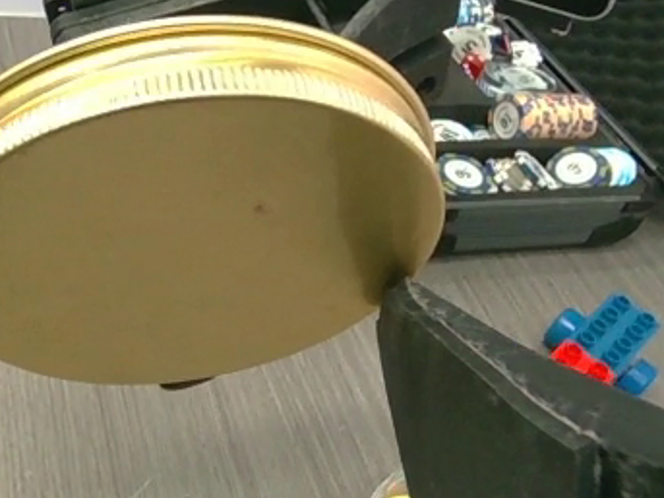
<question>Tell me how far into the scene the spot at (35, 471) sits, measured from the camera. Use inches.</question>
<answer>15.7</answer>
<question>Answer this for the image: the spot at (271, 485) closer to the camera than the spot at (529, 374)?</question>
<answer>No</answer>
<question>What's the depth of the spot at (161, 179) in this frame in inches?</question>
<answer>4.4</answer>
<question>Is the spot at (231, 291) more in the foreground than the spot at (543, 487)?</question>
<answer>No</answer>
<question>What is the depth value of the spot at (95, 450) in inches?</question>
<answer>16.4</answer>
<question>Measure the straight-line distance from the spot at (95, 450) to the spot at (231, 291). Use inches.</question>
<answer>12.4</answer>
<question>What's the length of the vector from the spot at (161, 179) to the spot at (529, 374) in inches?</question>
<answer>2.0</answer>
